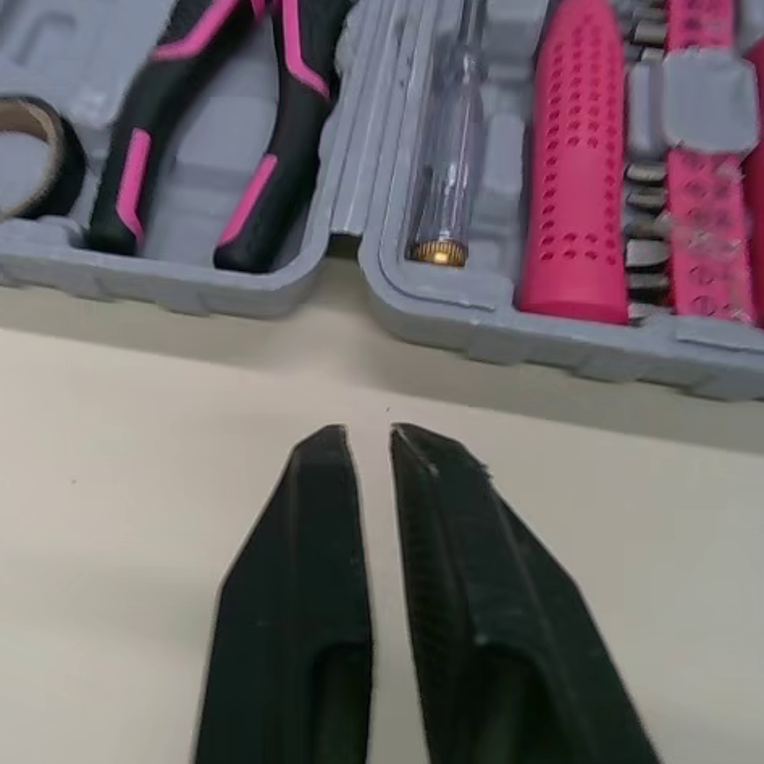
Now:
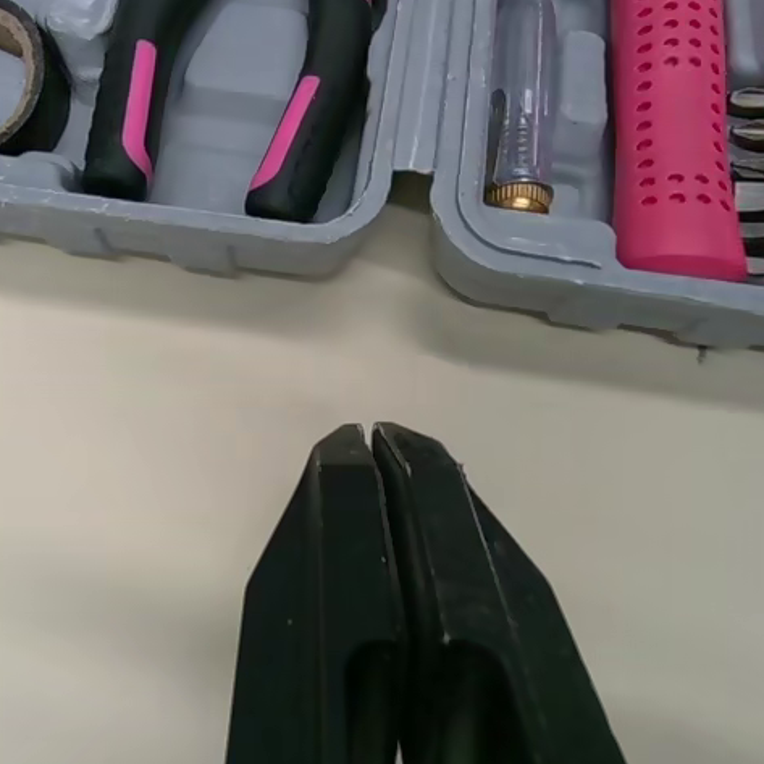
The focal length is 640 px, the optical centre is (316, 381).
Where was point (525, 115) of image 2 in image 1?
[449, 185]
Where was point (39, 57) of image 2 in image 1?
[60, 142]
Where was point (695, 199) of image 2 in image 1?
[584, 255]
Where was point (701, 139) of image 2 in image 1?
[594, 206]
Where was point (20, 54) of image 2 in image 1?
[45, 139]
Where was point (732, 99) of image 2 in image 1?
[628, 172]
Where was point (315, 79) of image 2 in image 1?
[274, 158]
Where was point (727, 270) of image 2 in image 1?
[609, 314]
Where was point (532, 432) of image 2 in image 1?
hidden
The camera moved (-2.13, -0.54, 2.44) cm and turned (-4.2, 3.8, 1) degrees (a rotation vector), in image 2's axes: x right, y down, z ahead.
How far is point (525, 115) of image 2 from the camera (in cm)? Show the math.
In image 1: (449, 185)
Lens distortion: small
Without the rotation = (449, 185) rotated by (4.2, -3.8, -1) degrees = (404, 133)
Parallax in x = 404 - 525 = -121 px
Pixels from centre = 404 - 316 = 88 px
Depth = (focal length * move right - pixels from centre * move ahead) / parallax = (640 * (-2.13) - 88 * 2.44) / (-121) = (-1363.2 - 214.72) / (-121) = -1577.92 / (-121) = 13.0 cm
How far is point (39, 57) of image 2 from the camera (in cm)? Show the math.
In image 1: (60, 142)
Lens distortion: small
Without the rotation = (60, 142) rotated by (4.2, -3.8, -1) degrees = (-5, 84)
Parallax in x = -5 - 39 = -44 px
Pixels from centre = -5 - 316 = -321 px
Depth = (focal length * move right - pixels from centre * move ahead) / parallax = (640 * (-2.13) - (-321) * 2.44) / (-44) = (-1363.2 - (-783.24)) / (-44) = -579.96 / (-44) = 13.2 cm
